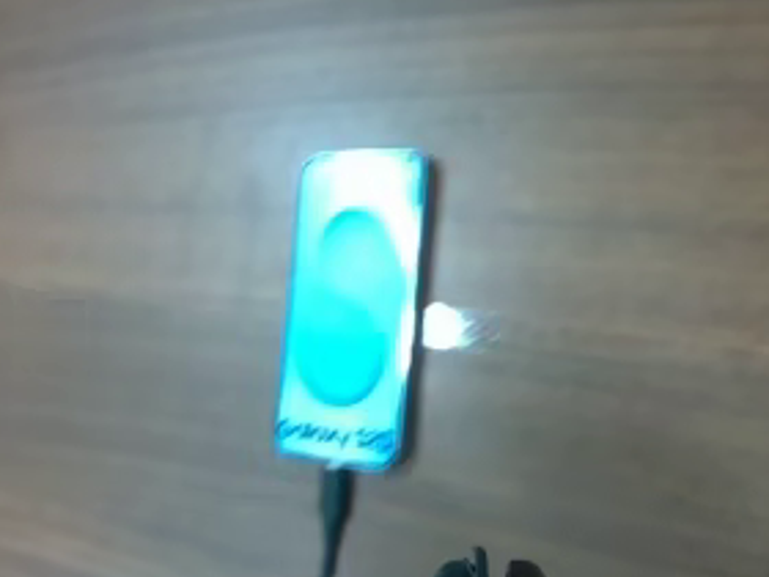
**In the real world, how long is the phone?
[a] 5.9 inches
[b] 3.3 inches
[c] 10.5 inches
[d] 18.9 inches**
a

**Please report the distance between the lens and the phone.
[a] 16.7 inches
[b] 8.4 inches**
a

